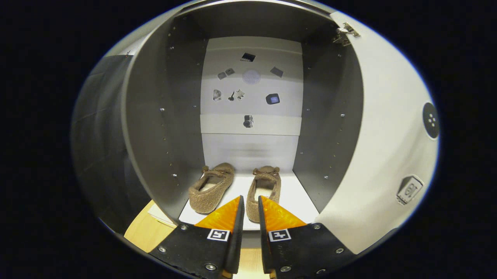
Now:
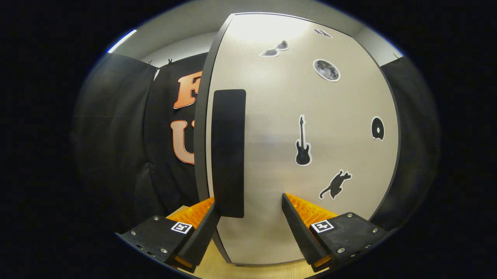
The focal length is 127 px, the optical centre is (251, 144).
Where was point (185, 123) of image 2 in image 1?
hidden
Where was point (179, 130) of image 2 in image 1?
hidden
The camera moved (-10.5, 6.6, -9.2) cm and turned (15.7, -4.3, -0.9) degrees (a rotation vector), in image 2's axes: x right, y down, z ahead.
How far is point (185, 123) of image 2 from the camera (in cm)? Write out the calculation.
Match in image 1: hidden, so can't triangulate
Depth ≈ 62.0 cm
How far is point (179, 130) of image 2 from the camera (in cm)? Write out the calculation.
Match in image 1: hidden, so can't triangulate
Depth ≈ 62.0 cm
